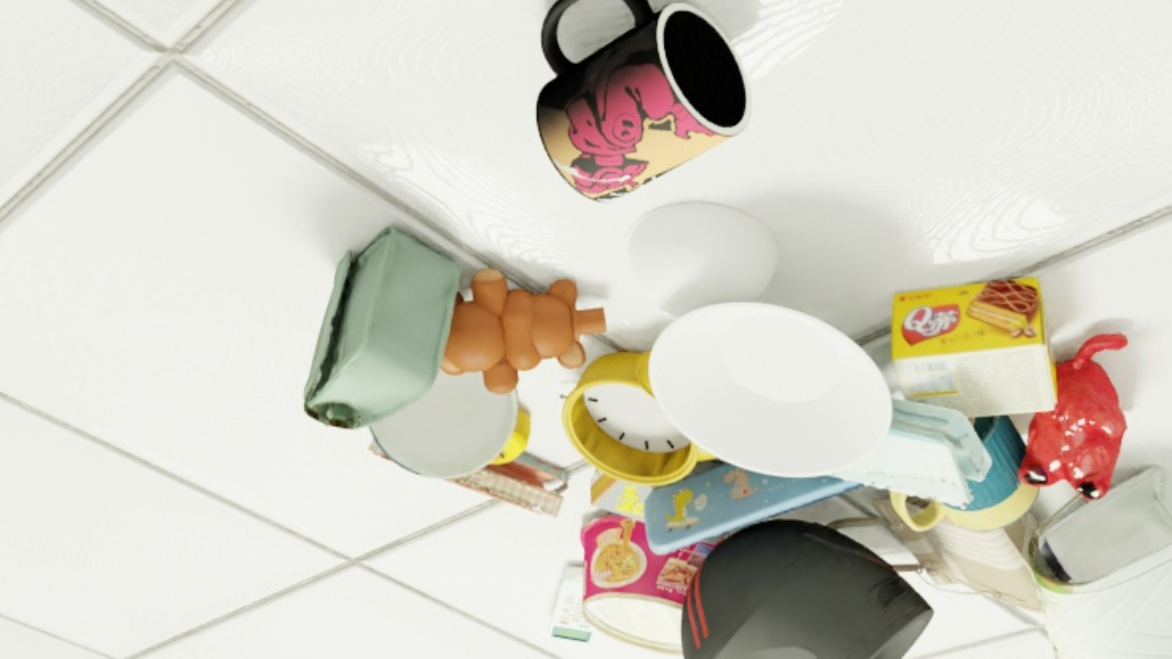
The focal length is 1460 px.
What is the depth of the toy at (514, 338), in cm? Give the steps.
Edges: (449, 328), (606, 328)
Actual size ≈ 11.6 cm
Size in pixels = 606 − 449 = 157 px
Depth = focal length × actual size ÷ size in pixels = 1460 × 11.6 ÷ 157 = 107.9 cm
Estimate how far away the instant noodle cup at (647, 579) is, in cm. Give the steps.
Edges: (580, 530), (700, 565)
Actual size ≈ 11.9 cm
Size in pixels = √((700 − 580)² + (565 − 530)²) = 125 px
Depth = focal length × actual size ÷ size in pixels = 1460 × 11.9 ÷ 125 = 139.0 cm
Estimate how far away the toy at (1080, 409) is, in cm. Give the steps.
Edges: (1123, 334), (1083, 497)
Actual size ≈ 12.7 cm
Size in pixels = √((1123 − 1083)² + (497 − 334)²) = 168 px
Depth = focal length × actual size ÷ size in pixels = 1460 × 12.7 ÷ 168 = 110.4 cm
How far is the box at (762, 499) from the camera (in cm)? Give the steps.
Edges: (653, 551), (853, 482)
Actual size ≈ 17.3 cm
Size in pixels = √((853 − 653)² + (551 − 482)²) = 212 px
Depth = focal length × actual size ÷ size in pixels = 1460 × 17.3 ÷ 212 = 119.1 cm
